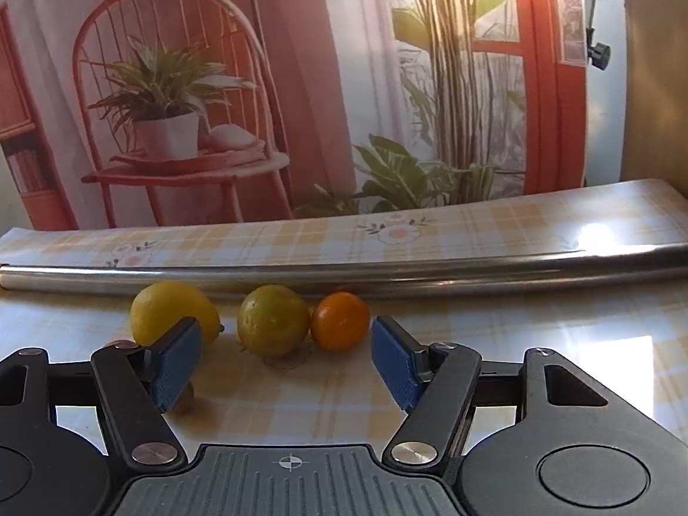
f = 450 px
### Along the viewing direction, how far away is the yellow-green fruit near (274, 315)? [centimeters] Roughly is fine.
27 cm

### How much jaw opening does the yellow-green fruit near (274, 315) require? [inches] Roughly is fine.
2 in

